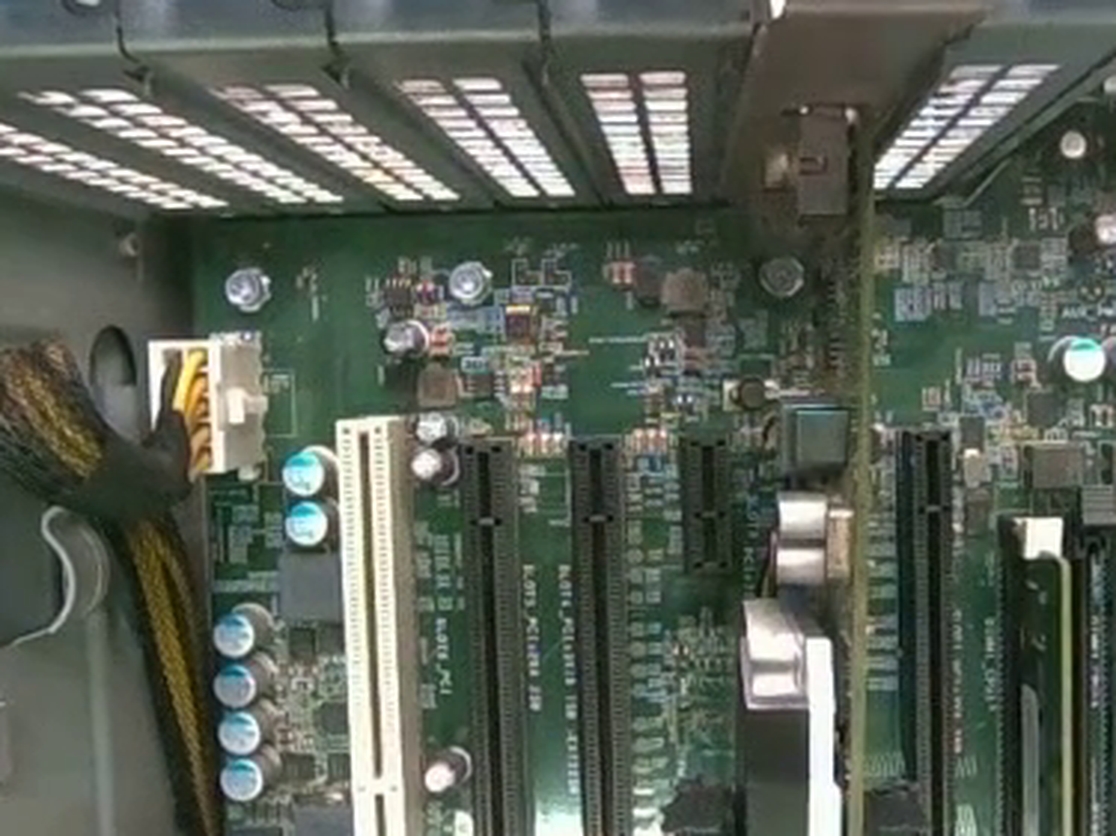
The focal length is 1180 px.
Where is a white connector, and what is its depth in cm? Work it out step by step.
Location: (233, 355)
Opposite edges: (203, 339), (214, 475)
Apparent size = sqrt((214 - 203)**2 + (475 - 339)**2) = 136 px
Real size ~ 2.3 cm
Depth = focal length * real size / apparent size = 1180 * 2.3 / 136 = 20.0 cm
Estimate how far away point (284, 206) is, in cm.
20.6
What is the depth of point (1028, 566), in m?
0.214
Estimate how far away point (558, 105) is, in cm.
14.0
